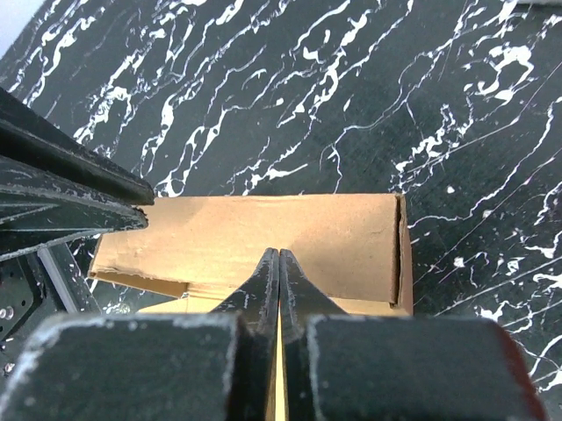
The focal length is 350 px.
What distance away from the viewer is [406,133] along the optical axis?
0.819 ft

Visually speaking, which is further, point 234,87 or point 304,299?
point 234,87

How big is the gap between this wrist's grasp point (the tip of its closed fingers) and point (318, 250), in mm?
20

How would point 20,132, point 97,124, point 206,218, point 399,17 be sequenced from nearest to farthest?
point 20,132 < point 206,218 < point 399,17 < point 97,124

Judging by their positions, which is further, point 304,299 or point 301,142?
point 301,142

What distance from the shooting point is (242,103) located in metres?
0.309

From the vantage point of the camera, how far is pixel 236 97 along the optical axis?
313mm

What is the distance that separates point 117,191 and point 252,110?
17.1 centimetres

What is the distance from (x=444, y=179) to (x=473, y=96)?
6.3 cm

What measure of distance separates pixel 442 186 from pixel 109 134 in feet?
1.090

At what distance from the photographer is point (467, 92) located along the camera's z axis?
23.9cm

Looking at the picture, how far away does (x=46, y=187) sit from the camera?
0.436 feet

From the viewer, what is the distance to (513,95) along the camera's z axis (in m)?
0.228

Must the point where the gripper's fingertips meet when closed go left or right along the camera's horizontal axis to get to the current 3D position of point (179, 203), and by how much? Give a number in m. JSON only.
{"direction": "left", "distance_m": 0.059}

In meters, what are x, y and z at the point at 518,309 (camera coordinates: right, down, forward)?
(0.140, 0.057, 0.204)

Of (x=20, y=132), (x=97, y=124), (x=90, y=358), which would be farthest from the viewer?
(x=97, y=124)

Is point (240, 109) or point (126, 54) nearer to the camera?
point (240, 109)

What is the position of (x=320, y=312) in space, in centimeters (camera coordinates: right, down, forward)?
(0.9, 2.3, 8.1)

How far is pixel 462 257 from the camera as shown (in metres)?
0.220

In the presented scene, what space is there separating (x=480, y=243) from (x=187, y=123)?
0.267 metres

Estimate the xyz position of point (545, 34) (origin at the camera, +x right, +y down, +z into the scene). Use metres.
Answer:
(0.175, -0.120, 0.228)

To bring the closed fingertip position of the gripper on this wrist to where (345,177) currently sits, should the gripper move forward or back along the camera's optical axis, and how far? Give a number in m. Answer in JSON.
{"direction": "forward", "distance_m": 0.111}

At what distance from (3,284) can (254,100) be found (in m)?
0.341

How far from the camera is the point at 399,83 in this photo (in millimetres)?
258

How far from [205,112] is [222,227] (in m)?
0.180

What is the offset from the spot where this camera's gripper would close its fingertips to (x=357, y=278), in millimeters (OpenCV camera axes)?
(33, 8, -1)

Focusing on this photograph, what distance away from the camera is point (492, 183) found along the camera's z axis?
222 mm
